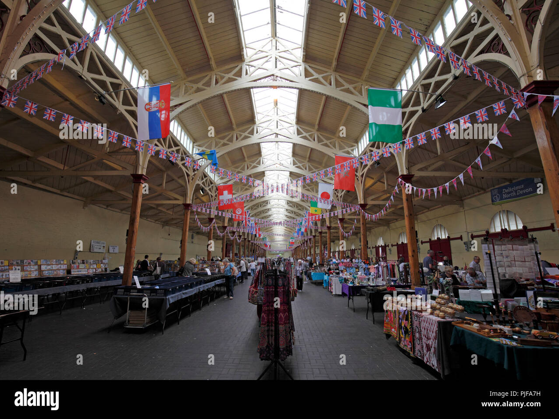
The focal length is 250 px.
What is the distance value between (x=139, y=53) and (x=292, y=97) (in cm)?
913

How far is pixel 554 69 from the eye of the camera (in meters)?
7.09

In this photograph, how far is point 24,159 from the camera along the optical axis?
1087 centimetres

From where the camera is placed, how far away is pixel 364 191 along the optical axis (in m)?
16.8

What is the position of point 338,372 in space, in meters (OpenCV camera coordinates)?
(0.95, 2.65, 4.00)

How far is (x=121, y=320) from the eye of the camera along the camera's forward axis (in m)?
7.44

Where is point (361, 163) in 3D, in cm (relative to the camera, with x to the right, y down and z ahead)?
(550, -309, 1656)

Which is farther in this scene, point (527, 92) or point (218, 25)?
point (218, 25)

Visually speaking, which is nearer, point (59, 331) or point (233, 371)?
point (233, 371)

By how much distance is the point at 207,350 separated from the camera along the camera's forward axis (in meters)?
4.95

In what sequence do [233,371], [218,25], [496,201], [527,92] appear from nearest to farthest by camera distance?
1. [233,371]
2. [527,92]
3. [218,25]
4. [496,201]

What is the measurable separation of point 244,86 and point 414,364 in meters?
12.9

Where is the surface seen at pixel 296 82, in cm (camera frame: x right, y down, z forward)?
(84, -650, 1257)

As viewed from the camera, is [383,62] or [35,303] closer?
[35,303]

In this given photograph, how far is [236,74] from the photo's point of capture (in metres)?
13.5

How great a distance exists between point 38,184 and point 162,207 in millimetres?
9974

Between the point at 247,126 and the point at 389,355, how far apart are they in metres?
17.6

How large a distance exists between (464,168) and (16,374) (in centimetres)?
1850

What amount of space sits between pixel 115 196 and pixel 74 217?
284 centimetres

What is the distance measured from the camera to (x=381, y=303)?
772cm

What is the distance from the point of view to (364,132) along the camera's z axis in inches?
633

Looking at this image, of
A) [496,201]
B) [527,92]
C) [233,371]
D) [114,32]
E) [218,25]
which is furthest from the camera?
[496,201]

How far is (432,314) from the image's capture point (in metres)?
4.28
